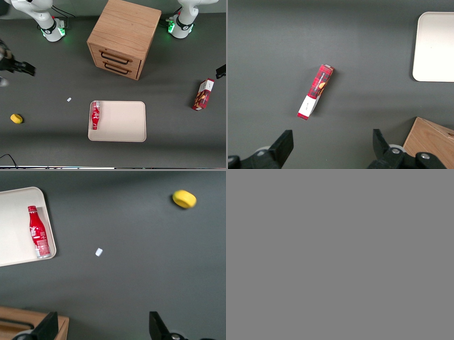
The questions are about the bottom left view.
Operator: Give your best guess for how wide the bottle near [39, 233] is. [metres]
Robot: about 0.053 m
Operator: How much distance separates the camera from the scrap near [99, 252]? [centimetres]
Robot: about 62.1 cm
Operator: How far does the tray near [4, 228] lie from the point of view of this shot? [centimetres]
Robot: about 58.9 cm
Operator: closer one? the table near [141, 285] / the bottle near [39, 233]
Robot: the bottle
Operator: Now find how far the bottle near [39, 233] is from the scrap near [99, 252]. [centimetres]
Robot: about 23.0 cm
